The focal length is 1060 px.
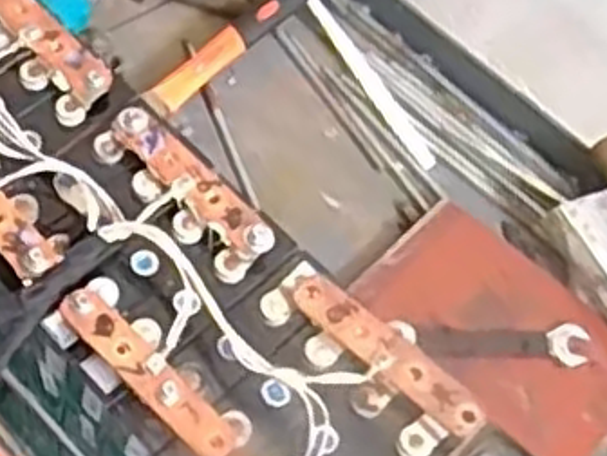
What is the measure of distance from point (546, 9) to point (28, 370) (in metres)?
1.114

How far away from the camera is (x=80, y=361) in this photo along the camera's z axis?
51.6 centimetres

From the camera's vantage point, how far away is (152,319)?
0.525 meters

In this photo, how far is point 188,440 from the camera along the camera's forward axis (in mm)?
493

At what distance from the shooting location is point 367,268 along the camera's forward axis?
0.917 m

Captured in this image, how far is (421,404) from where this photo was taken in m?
0.529

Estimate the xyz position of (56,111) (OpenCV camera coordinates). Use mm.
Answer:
(-135, -64, 573)

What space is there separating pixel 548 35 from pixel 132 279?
1.089 metres

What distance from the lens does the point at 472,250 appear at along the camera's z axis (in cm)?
91.7

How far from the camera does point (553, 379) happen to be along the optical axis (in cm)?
87.6

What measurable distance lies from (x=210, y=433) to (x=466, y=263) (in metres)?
0.457

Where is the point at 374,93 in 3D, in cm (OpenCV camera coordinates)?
(6.1, -12.3, 101.3)

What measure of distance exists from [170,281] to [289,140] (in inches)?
17.11

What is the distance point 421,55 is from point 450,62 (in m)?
0.028

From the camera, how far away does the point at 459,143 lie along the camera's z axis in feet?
3.329

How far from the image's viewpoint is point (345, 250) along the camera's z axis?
0.931 metres

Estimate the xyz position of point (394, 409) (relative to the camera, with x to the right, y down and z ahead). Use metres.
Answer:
(0.042, 0.088, 0.531)

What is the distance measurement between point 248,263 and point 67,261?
9.4 centimetres
